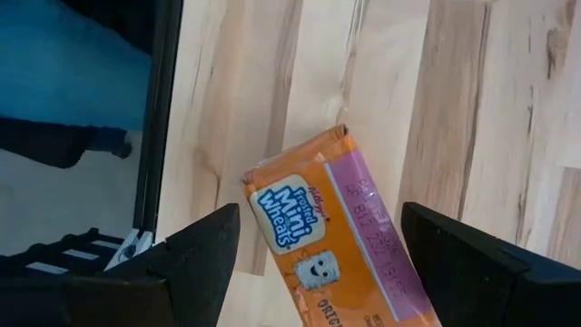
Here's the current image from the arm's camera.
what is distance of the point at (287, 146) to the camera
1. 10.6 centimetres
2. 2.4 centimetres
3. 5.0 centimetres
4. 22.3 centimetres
4
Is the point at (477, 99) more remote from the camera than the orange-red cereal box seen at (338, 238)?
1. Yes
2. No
1
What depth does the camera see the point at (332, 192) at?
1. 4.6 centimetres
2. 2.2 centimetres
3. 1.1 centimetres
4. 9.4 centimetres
4
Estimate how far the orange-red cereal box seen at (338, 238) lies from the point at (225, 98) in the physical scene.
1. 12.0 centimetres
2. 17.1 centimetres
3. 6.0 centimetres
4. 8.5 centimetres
2
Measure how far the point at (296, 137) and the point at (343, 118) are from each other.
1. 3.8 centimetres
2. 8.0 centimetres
1
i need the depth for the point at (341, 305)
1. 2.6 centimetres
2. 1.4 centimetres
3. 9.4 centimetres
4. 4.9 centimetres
3
